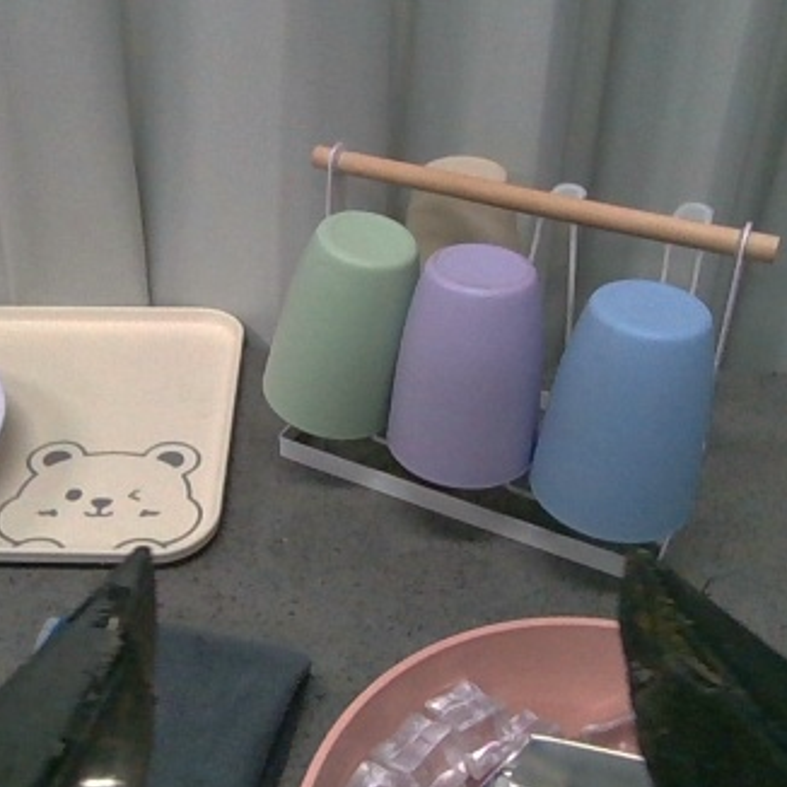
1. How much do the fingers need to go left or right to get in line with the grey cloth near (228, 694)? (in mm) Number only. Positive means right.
-36
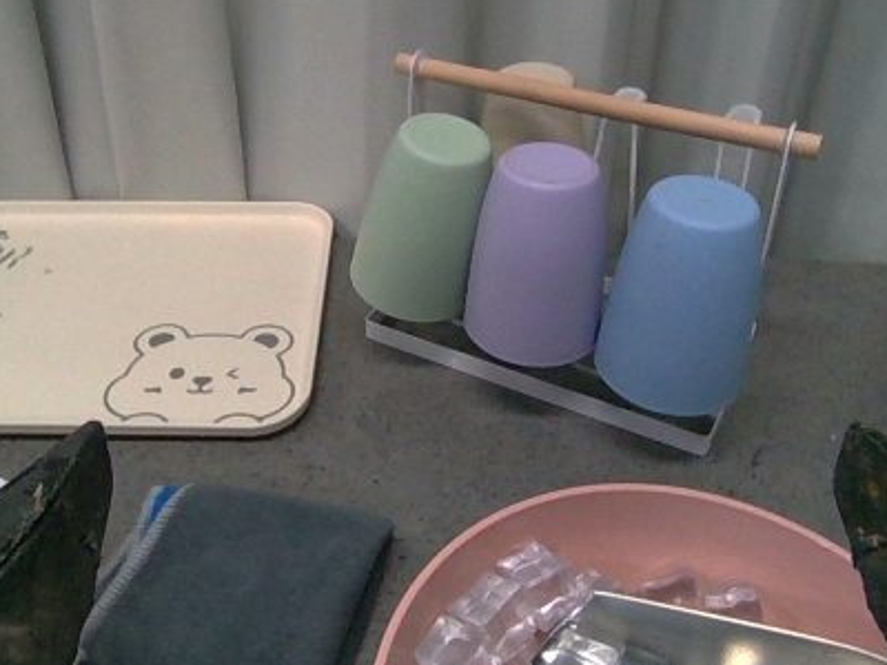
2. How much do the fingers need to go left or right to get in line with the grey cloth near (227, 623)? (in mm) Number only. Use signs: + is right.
-77
